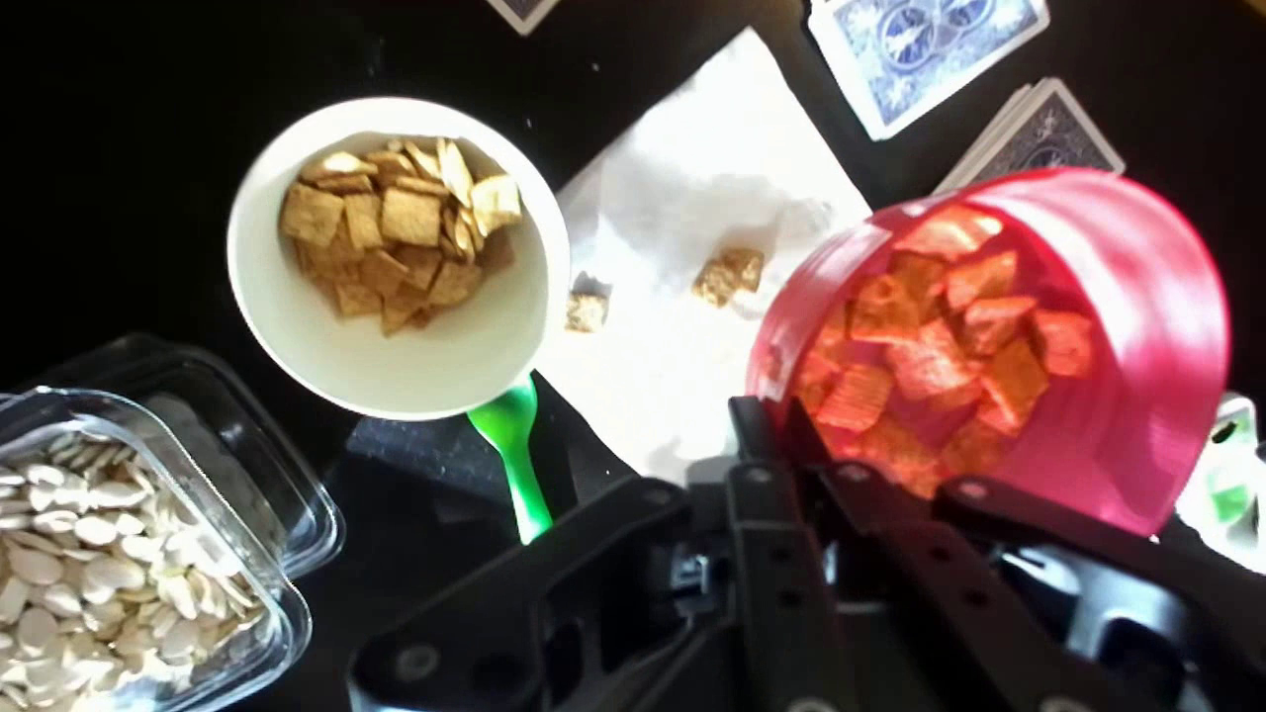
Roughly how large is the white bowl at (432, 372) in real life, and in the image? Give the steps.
True span ~ 11.6 cm
Opposite edges: (227, 259), (568, 259)
Span in pixels = 568 - 227 = 341 px
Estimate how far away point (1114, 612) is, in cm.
10.1
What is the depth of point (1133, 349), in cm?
18.2
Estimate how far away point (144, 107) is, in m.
0.28
